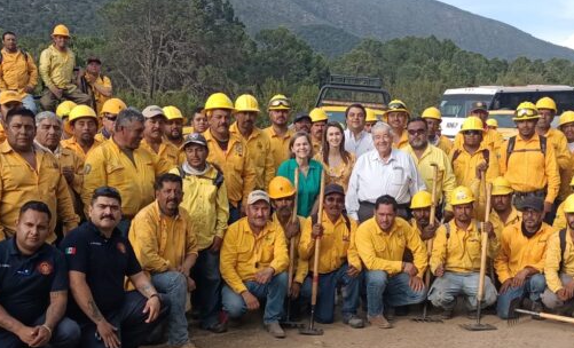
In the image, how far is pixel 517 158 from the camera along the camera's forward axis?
8.21 metres

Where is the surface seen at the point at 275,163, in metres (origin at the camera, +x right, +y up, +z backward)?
(-0.13, 0.12, -8.40)

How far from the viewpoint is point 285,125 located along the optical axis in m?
8.56

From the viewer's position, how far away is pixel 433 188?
7.86 meters

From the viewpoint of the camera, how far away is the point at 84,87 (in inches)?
457

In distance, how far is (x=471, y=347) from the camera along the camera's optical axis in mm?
6345

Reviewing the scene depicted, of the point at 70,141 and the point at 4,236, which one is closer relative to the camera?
the point at 4,236

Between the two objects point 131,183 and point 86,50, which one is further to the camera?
point 86,50

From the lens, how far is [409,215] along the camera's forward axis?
311 inches

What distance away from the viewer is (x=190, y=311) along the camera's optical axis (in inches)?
297

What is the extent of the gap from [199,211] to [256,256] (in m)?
0.69

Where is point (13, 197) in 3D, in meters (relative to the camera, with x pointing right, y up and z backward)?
(-2.09, -0.18, -5.77)

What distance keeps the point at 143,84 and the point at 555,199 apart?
33.8 meters

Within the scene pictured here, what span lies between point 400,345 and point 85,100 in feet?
22.8

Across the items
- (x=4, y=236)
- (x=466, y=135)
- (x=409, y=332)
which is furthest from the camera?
(x=466, y=135)

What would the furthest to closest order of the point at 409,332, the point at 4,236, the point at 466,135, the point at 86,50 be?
the point at 86,50, the point at 466,135, the point at 409,332, the point at 4,236

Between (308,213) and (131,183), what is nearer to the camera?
(131,183)

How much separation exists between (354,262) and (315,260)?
17.2 inches

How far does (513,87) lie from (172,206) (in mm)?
13691

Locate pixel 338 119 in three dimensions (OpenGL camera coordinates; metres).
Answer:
(0.90, 0.95, -12.74)

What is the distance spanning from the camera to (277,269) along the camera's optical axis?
273 inches

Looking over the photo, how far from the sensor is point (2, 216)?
19.0 feet

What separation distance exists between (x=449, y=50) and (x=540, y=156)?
5463 centimetres
